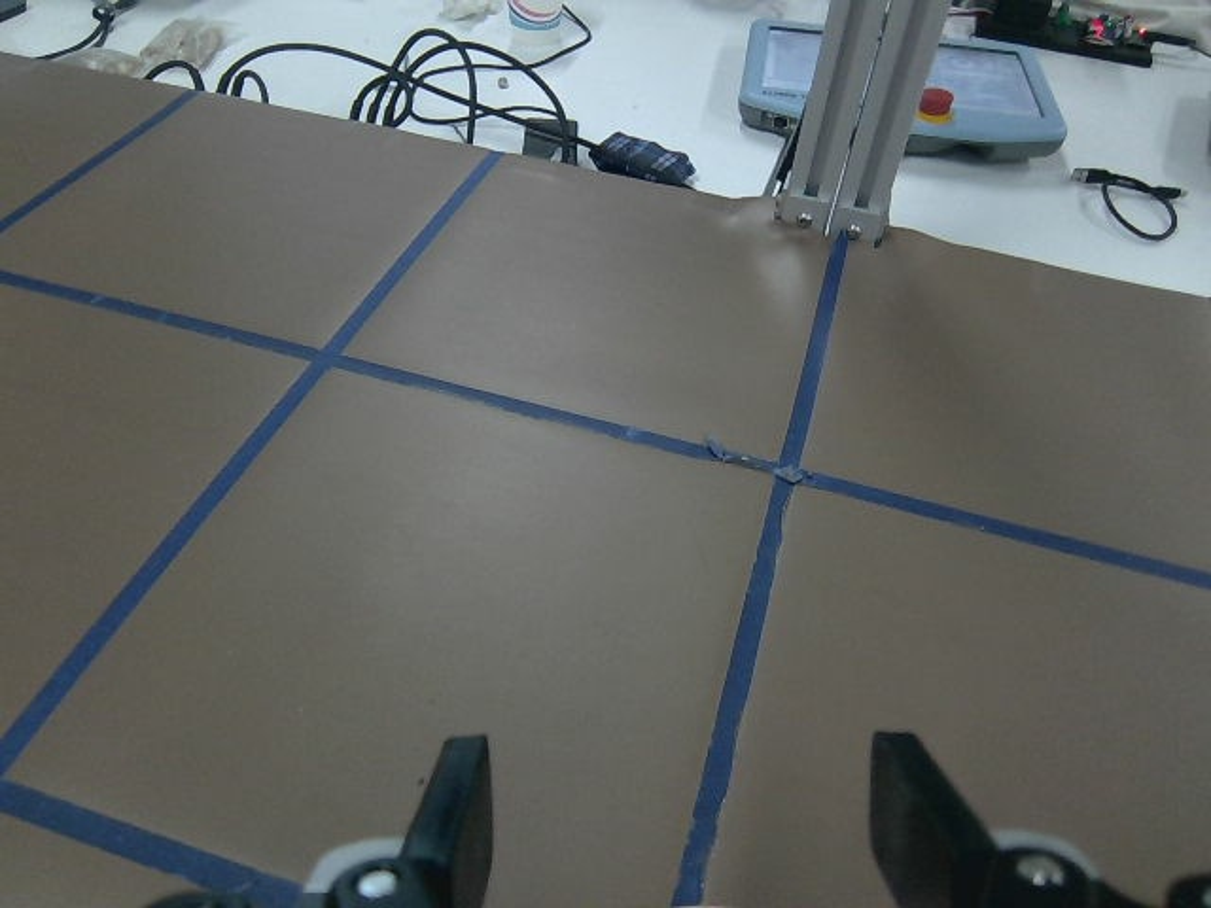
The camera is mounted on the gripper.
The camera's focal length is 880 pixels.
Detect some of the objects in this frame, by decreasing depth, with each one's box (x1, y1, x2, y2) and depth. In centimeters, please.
1. clear plastic bag: [140, 19, 229, 72]; 86.7 cm
2. clear plastic bag: [59, 47, 146, 78]; 83.8 cm
3. black USB cable: [1071, 168, 1185, 242]; 78.7 cm
4. coiled black cable: [146, 8, 598, 163]; 74.5 cm

